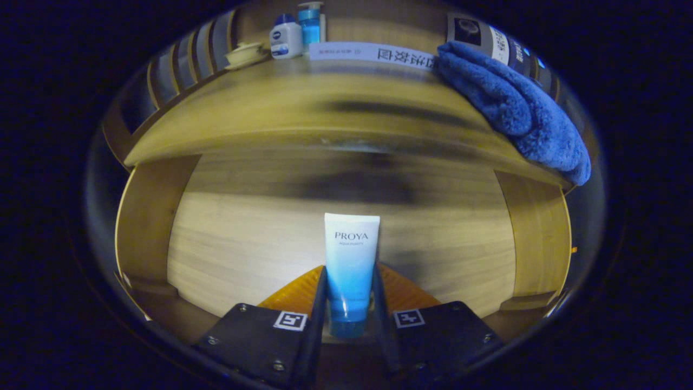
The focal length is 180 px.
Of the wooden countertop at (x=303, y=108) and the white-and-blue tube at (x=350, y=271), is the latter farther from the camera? yep
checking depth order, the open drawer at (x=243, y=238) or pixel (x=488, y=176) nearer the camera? Looks like the open drawer at (x=243, y=238).
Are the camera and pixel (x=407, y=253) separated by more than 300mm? nope
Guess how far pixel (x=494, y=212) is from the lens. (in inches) About 7in from the camera.
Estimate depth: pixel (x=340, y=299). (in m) 0.12m or so.
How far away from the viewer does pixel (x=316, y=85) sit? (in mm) That's 104mm.
